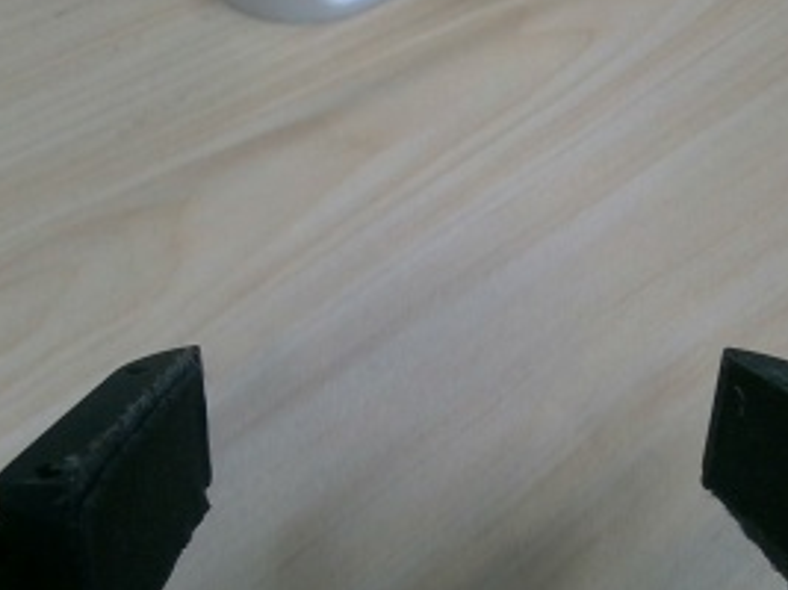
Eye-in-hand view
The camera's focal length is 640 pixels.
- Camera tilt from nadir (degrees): 32
